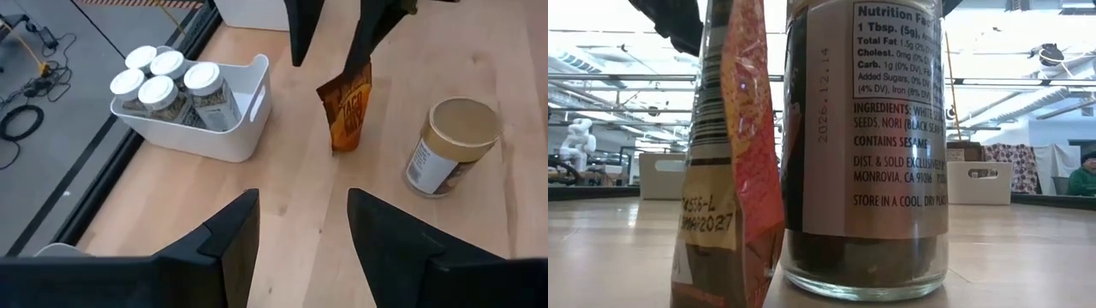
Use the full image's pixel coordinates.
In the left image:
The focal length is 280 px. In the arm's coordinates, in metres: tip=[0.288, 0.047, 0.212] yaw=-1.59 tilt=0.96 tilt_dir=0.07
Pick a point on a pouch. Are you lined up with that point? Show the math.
Pouch: at (348, 111)
Going straight down, the gripper lands at: (313, 294)
Gap right in the picture ≈ 0.054 m
Gap up in the picture ≈ 0.173 m
Picture right, in the arm's axes = (cos(yaw), sin(yaw)) = (cos(-1.59), sin(-1.59)) = (-0.019, -1.000)
Picture up, in the arm's axes = (-sin(yaw), cos(yaw)) = (1.000, -0.019)
Move = gap right × picture right + gap up × picture up = 0.054 × (-0.019, -1.000) + 0.173 × (1.000, -0.019) = (0.172, -0.057) m
Target = tip + move = (0.288, 0.047) + (0.172, -0.057) = (0.460, -0.010) m
Distance to move = √(0.172² + (-0.057)²) = 0.181 m
Lined up (within 0.02 m)? 0.181 ≥ 0.02, so no
